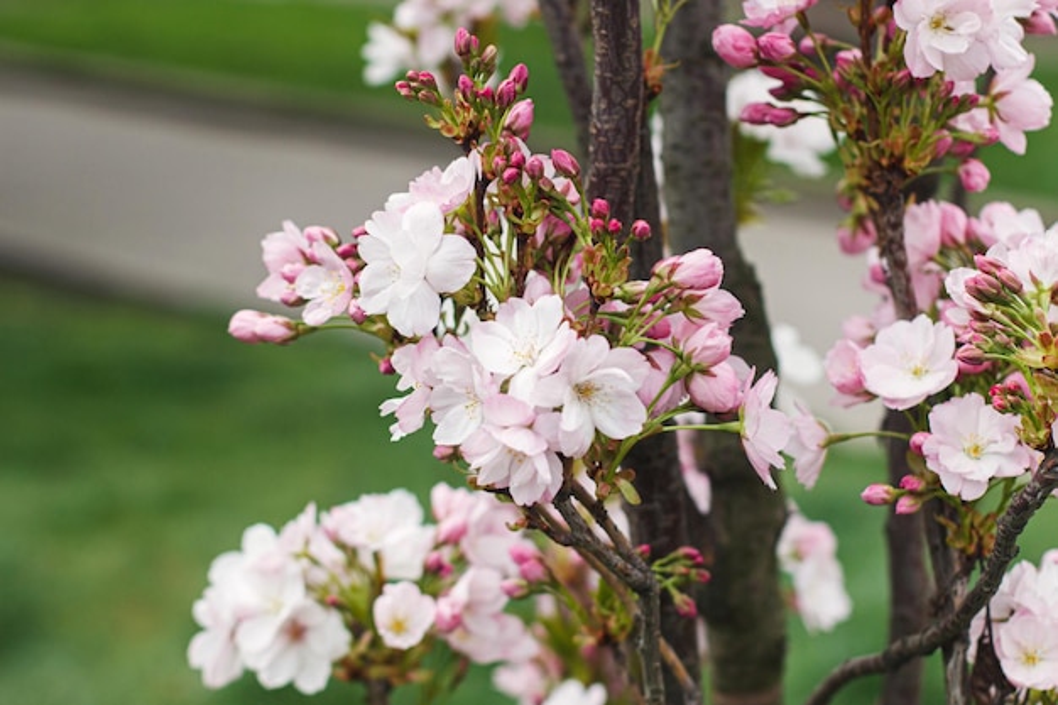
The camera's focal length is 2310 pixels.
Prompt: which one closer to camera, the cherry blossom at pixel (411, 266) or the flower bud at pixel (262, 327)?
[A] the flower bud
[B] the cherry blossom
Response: B

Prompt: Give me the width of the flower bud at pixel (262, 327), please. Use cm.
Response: 0.9 cm

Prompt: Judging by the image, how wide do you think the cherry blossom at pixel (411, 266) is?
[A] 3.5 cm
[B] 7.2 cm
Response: A

